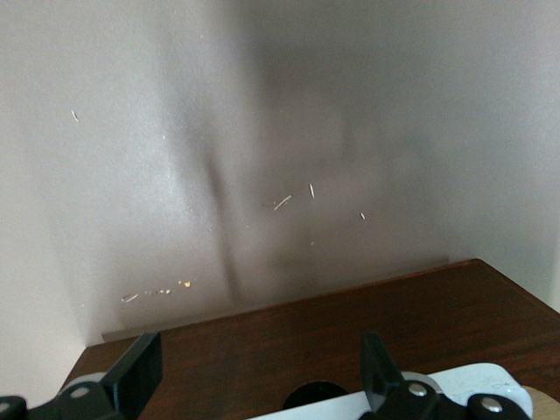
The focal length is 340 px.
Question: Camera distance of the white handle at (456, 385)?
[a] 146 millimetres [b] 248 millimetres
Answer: [a]

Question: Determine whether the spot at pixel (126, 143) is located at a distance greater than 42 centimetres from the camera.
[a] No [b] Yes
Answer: [a]

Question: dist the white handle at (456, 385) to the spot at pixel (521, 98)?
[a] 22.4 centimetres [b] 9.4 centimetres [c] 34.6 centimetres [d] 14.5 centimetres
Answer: [a]

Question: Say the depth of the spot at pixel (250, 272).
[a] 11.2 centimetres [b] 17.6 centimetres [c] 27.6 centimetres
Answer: [c]

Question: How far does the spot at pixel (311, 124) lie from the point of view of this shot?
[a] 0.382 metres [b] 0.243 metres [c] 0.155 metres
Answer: [b]

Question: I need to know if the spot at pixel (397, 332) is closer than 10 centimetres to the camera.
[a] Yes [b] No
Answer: [b]

